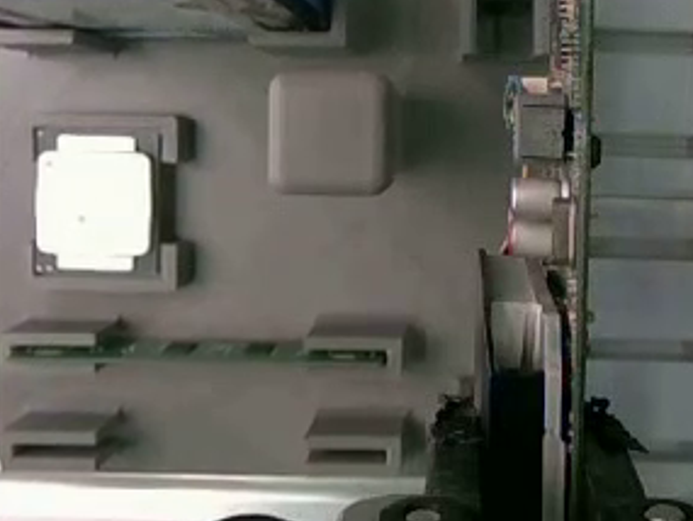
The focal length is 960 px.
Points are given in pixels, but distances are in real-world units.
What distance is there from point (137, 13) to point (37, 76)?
9.6 cm

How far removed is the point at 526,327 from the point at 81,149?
26.0cm

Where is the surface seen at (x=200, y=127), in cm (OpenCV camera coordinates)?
(-5.5, -5.1, 37.2)

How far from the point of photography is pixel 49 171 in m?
0.366

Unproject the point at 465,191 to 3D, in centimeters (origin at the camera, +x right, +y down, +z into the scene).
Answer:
(4.6, -2.6, 36.3)

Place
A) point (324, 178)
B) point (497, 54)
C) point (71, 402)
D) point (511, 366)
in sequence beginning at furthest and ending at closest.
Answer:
point (71, 402), point (497, 54), point (324, 178), point (511, 366)

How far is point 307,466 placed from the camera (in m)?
0.364

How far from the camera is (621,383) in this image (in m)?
0.371

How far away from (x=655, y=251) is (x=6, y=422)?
0.847 feet

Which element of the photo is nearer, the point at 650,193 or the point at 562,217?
the point at 562,217

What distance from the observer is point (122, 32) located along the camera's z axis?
352 millimetres

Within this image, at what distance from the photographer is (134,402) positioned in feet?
1.280

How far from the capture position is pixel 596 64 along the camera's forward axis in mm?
356

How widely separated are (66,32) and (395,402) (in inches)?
7.07

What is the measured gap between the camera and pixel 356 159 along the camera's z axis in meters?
0.226

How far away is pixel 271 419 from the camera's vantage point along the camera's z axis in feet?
1.260

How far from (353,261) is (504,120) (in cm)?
7.9

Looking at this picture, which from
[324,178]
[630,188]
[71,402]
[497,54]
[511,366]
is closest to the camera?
[511,366]

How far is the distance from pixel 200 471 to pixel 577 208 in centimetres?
28.0

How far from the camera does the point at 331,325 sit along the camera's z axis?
376 mm

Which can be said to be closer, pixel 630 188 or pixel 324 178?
pixel 324 178

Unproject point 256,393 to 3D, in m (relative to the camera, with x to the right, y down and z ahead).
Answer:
(-0.033, 0.050, 0.383)
